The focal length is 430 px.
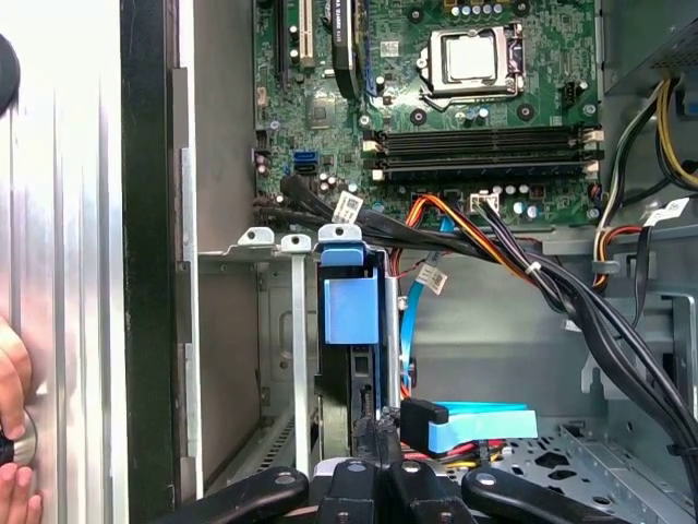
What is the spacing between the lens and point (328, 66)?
31.3cm

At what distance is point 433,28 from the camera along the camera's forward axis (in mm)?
307

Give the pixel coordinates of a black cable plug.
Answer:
(423, 416)

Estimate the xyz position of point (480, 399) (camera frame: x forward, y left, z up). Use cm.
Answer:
(31.9, -9.7, -9.8)

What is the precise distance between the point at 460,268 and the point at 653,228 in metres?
0.123

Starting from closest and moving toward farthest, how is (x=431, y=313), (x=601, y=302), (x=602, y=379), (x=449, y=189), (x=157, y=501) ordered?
(x=157, y=501)
(x=601, y=302)
(x=602, y=379)
(x=449, y=189)
(x=431, y=313)

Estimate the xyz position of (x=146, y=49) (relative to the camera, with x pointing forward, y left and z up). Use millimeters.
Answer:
(161, 77, 82)

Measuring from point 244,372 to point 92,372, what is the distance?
0.502ft

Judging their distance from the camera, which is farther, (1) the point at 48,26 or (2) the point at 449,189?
(1) the point at 48,26

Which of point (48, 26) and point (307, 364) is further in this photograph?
point (48, 26)

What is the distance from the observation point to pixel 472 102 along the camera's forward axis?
30.4cm

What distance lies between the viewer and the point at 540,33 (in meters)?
0.301

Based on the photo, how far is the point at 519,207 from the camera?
0.294 m

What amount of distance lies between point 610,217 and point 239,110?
0.257 m

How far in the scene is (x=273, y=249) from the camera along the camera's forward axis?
0.623 ft

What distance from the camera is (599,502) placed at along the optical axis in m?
0.217

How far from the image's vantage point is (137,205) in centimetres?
16.1

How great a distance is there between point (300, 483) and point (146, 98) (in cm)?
14.4

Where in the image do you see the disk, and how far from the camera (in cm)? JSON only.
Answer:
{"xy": [351, 301], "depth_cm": 17.2}
